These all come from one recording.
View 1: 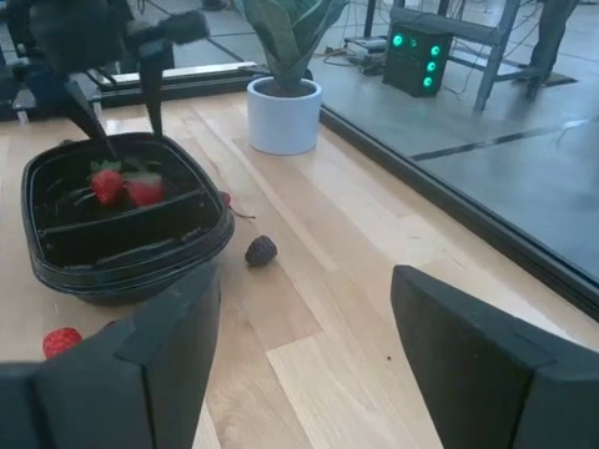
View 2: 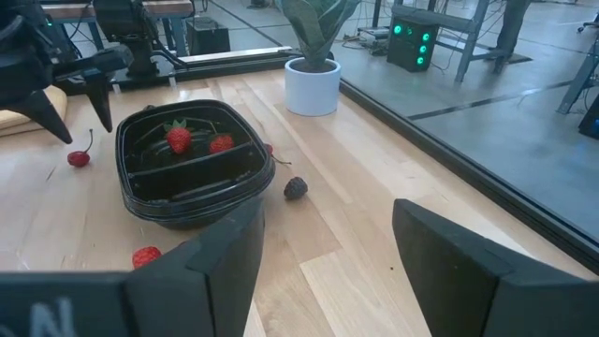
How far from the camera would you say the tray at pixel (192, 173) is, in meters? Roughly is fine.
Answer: Around 0.35 m
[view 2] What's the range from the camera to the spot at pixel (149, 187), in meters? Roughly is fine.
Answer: Around 0.33 m
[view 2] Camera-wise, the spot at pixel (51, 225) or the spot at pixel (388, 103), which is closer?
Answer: The spot at pixel (51, 225)
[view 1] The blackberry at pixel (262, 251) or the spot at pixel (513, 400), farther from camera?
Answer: The blackberry at pixel (262, 251)
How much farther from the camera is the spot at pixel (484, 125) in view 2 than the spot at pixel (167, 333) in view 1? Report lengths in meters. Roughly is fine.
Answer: 2.23 m
